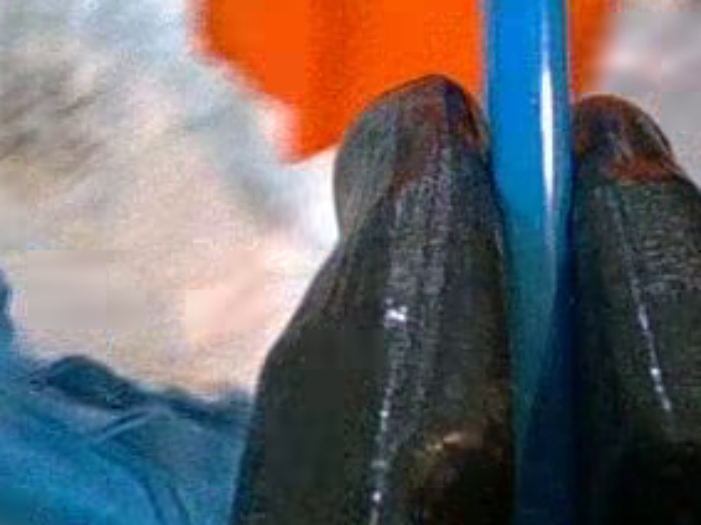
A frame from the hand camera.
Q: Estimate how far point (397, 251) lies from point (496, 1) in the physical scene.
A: Approx. 3.3cm
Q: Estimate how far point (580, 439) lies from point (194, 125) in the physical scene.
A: Approx. 89.8cm
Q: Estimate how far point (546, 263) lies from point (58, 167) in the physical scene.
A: Approx. 91.0cm
